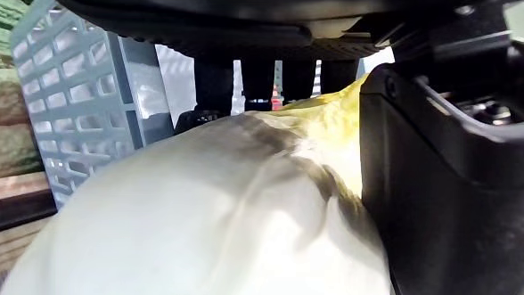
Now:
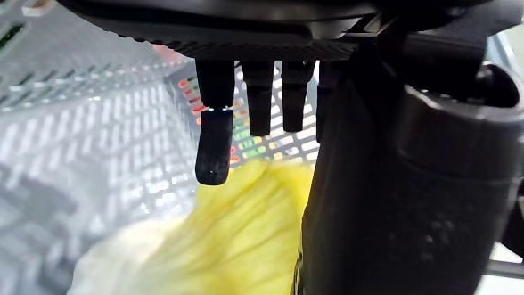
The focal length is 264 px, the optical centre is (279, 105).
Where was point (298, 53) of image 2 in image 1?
on the gripper
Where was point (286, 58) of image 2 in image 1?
on the gripper
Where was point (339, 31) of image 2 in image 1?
on the gripper
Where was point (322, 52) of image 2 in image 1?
on the gripper
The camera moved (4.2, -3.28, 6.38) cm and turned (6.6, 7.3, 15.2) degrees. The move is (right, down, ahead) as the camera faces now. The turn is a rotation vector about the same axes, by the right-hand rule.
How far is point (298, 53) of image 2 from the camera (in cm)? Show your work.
Same point in image 1: it moves with the camera, so can't triangulate
Estimated depth ≈ 7.8 cm
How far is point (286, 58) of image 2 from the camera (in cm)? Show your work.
Same point in image 1: it moves with the camera, so can't triangulate
Estimated depth ≈ 8.2 cm
